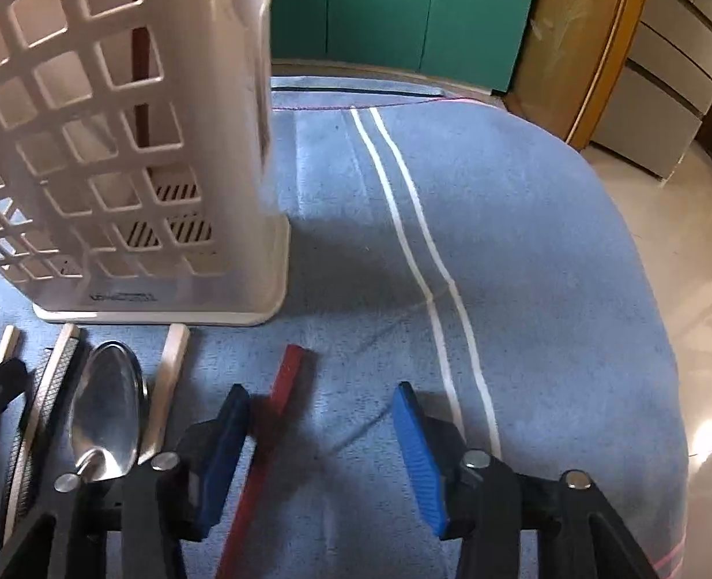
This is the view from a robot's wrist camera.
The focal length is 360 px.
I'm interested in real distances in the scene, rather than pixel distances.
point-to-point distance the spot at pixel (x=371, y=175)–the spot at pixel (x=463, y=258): 7 centimeters
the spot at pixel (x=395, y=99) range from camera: 24 centimeters
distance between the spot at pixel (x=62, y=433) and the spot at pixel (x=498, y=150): 29 centimeters
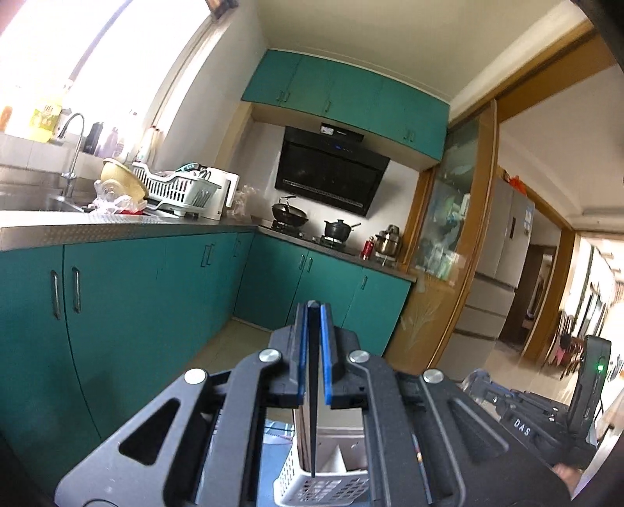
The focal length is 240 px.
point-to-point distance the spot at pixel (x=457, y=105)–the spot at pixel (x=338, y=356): 230 centimeters
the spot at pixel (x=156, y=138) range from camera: 104 centimeters
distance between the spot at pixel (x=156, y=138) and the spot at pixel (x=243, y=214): 80 centimeters
